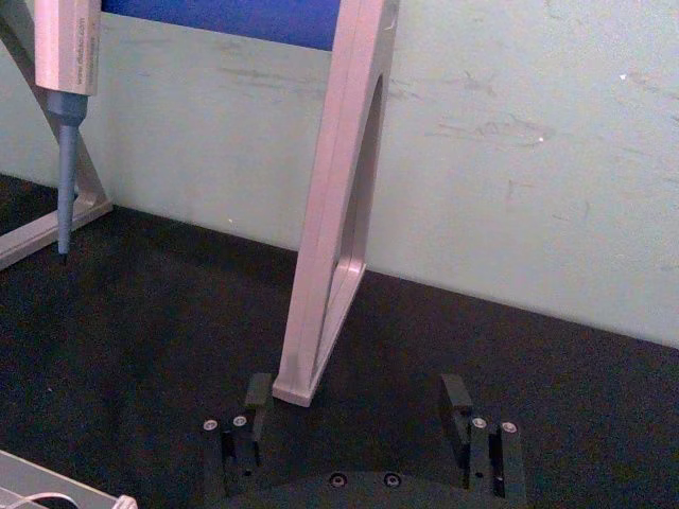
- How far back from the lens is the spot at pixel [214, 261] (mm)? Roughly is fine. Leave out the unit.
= 391
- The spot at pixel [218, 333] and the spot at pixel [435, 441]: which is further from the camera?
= spot at pixel [218, 333]
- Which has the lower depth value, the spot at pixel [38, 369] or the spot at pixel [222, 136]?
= spot at pixel [38, 369]
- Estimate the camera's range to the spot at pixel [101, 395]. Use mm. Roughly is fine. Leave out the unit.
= 261
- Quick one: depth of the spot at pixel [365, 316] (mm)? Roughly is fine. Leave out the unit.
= 350
